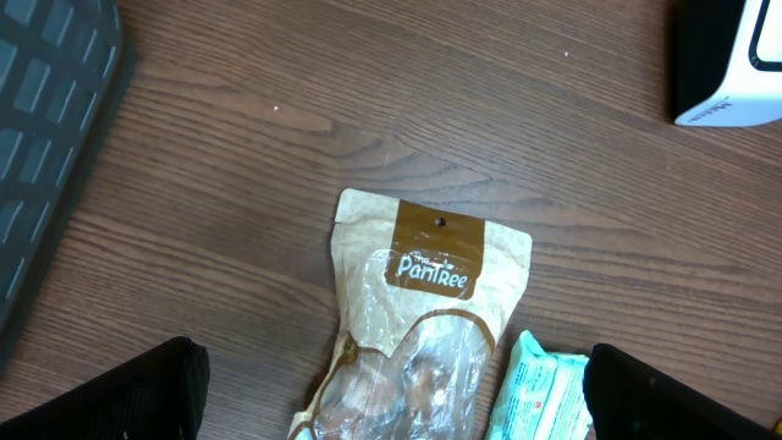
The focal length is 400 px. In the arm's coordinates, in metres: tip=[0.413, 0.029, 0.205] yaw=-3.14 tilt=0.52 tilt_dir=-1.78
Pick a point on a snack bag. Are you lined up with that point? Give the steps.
Snack bag: pixel (433, 264)
Where the gripper would land: (359, 282)
Error right in the image ≈ 0.052 m
Error up in the image ≈ 0.012 m
Image right, in the arm's axes = (cos(yaw), sin(yaw)) = (cos(-3.14), sin(-3.14)) = (-1.000, -0.002)
Image up, in the arm's axes = (-sin(yaw), cos(yaw)) = (0.002, -1.000)
Move = error right · image right + error up · image up = 0.052 · (-1.000, -0.002) + 0.012 · (0.002, -1.000) = (-0.052, -0.012) m
New position = tip + move = (0.413, 0.029) + (-0.052, -0.012) = (0.361, 0.017) m
Distance to move = √((-0.052)² + (-0.012)²) = 0.053 m
Lined up (within 0.02 m)? 0.053 ≥ 0.02, so no
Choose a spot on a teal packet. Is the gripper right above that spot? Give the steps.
Teal packet: pixel (541, 413)
Where the gripper would land: (359, 282)
Error right in the image ≈ 0.135 m
Error up in the image ≈ -0.097 m
Image right, in the arm's axes = (cos(yaw), sin(yaw)) = (cos(-3.14), sin(-3.14)) = (-1.000, -0.002)
Image up, in the arm's axes = (-sin(yaw), cos(yaw)) = (0.002, -1.000)
Move = error right · image right + error up · image up = 0.135 · (-1.000, -0.002) + (-0.097) · (0.002, -1.000) = (-0.135, 0.097) m
New position = tip + move = (0.413, 0.029) + (-0.135, 0.097) = (0.278, 0.126) m
Distance to move = √((-0.135)² + 0.097²) = 0.166 m
Lined up (within 0.02 m)? 0.166 ≥ 0.02, so no
